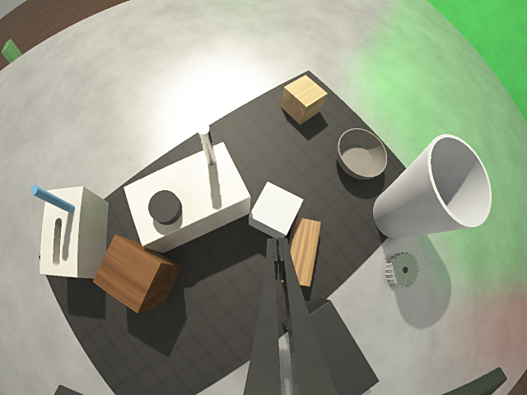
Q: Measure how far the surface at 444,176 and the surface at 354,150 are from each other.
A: 4.3 in
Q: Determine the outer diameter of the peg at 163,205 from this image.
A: 1.0 in
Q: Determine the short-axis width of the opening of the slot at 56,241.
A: 0.4 in
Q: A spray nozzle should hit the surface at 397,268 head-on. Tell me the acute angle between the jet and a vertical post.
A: 0°
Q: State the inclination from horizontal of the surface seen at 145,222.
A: 0°
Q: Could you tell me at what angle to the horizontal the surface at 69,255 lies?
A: 0°
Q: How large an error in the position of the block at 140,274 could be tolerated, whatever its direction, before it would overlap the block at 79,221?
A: 1.0 in
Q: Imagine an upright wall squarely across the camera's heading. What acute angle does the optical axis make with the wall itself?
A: 18°
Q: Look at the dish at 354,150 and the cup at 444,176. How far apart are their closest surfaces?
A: 0.7 in
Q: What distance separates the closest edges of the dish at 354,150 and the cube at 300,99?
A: 1.8 in
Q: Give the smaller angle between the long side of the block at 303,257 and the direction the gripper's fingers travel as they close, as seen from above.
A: 78°
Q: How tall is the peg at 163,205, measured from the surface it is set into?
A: 0.4 in
